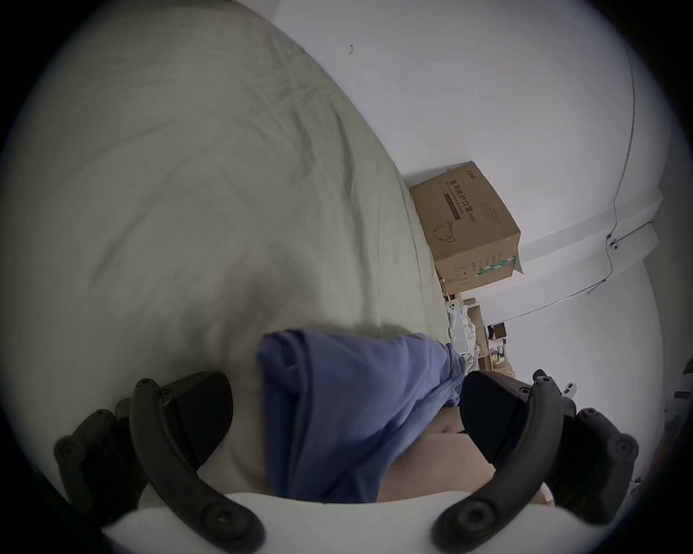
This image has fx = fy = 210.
The spot at pixel (x=226, y=129) lies at roughly 4.7 in from the camera.
Of the spot at pixel (x=259, y=324) and the spot at pixel (x=415, y=166), the more remote from the camera is the spot at pixel (x=415, y=166).
The spot at pixel (x=361, y=130) sits 23.1 in from the camera.
The straight-line distance between the spot at pixel (x=259, y=324) and the spot at pixel (x=361, y=130) is 28.5 in.
